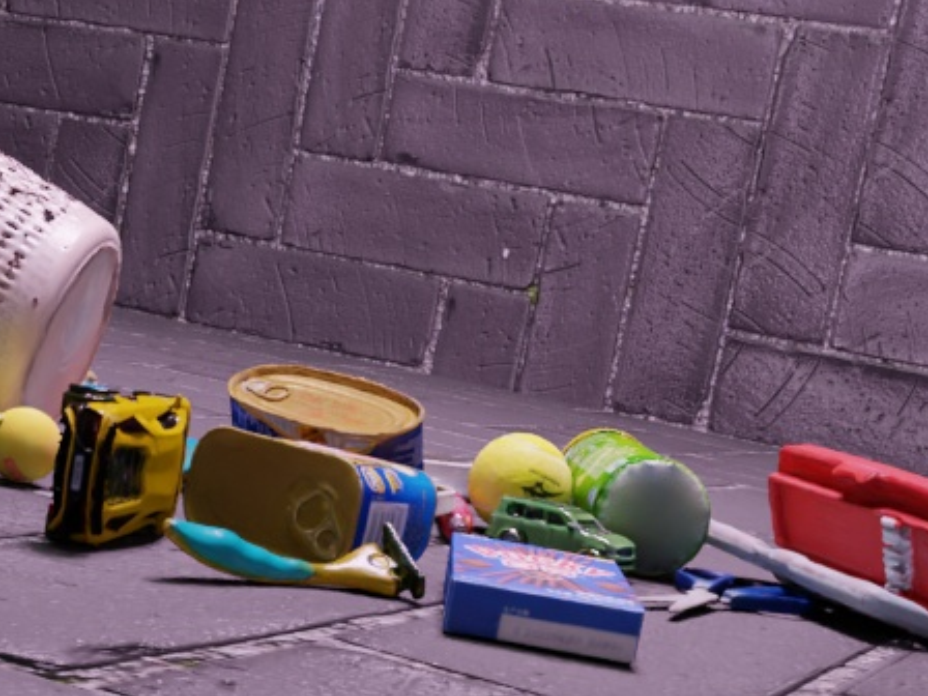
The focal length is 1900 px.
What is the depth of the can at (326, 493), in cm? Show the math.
Edge pixels: (185, 472), (435, 531)
True size ≈ 12.9 cm
Apparent size = sqrt((435 - 185)^2 + (531 - 472)^2) = 257 px
Depth = focal length * true size / apparent size = 1900 * 12.9 / 257 = 95.4 cm
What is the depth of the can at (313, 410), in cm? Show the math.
Edge pixels: (226, 386), (423, 431)
True size ≈ 13.6 cm
Apparent size = sqrt((423 - 226)^2 + (431 - 386)^2) = 202 px
Depth = focal length * true size / apparent size = 1900 * 13.6 / 202 = 127.9 cm
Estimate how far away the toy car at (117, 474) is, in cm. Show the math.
Edge pixels: (134, 391), (110, 546)
True size ≈ 7.5 cm
Apparent size = sqrt((134 - 110)^2 + (546 - 391)^2) = 157 px
Depth = focal length * true size / apparent size = 1900 * 7.5 / 157 = 90.8 cm
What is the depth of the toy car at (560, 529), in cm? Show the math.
Edge pixels: (484, 515), (636, 554)
True size ≈ 9.1 cm
Apparent size = sqrt((636 - 484)^2 + (554 - 515)^2) = 157 px
Depth = focal length * true size / apparent size = 1900 * 9.1 / 157 = 110.1 cm
